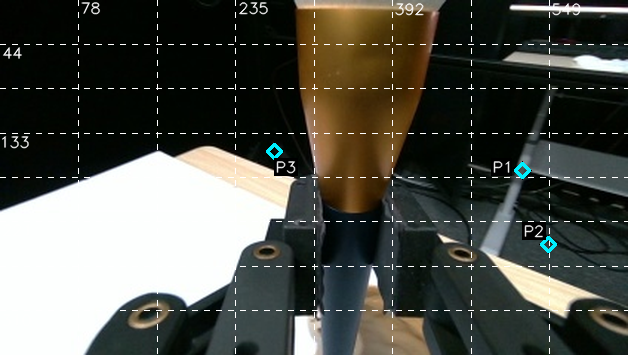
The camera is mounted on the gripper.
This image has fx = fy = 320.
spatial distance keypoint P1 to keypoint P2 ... 1.3 ft
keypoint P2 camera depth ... 4.8 ft
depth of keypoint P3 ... 5.1 ft
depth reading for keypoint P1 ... 4.5 ft
